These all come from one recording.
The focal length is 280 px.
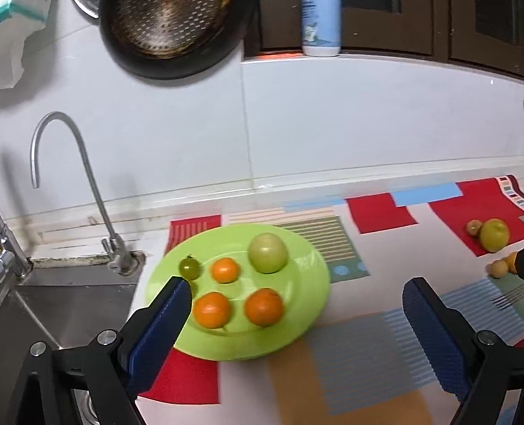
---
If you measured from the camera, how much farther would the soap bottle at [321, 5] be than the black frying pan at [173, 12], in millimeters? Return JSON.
{"estimate_mm": 47}
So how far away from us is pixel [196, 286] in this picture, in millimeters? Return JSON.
{"estimate_mm": 341}
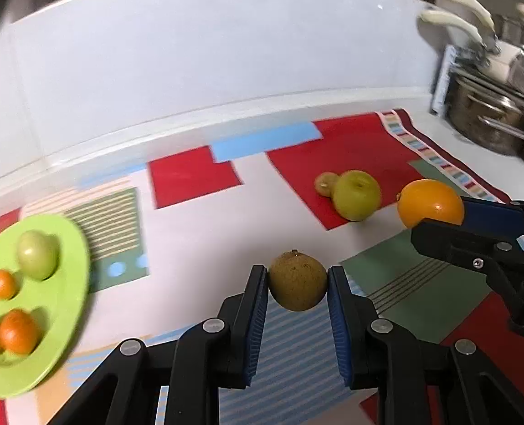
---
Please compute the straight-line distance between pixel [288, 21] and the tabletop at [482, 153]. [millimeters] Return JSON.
{"estimate_mm": 417}
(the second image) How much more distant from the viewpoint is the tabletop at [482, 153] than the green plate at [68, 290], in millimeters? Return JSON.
{"estimate_mm": 191}
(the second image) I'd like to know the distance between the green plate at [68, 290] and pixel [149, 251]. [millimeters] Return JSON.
{"estimate_mm": 92}
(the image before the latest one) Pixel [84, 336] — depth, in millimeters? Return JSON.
{"estimate_mm": 306}
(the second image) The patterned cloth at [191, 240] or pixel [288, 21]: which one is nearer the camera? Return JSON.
{"estimate": "patterned cloth at [191, 240]"}
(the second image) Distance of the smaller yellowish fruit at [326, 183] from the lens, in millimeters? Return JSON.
{"estimate_mm": 293}
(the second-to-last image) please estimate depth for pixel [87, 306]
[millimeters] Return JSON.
{"estimate_mm": 351}
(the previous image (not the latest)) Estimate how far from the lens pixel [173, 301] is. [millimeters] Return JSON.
{"estimate_mm": 99}
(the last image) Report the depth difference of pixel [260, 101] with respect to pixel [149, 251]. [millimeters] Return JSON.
{"estimate_mm": 126}
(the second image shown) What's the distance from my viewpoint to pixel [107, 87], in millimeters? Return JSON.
{"estimate_mm": 282}
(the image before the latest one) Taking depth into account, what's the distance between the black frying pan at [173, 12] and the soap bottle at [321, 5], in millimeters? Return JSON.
{"estimate_mm": 212}
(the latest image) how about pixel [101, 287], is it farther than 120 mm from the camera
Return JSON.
{"estimate": true}
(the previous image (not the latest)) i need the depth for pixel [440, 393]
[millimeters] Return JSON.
{"estimate_mm": 178}
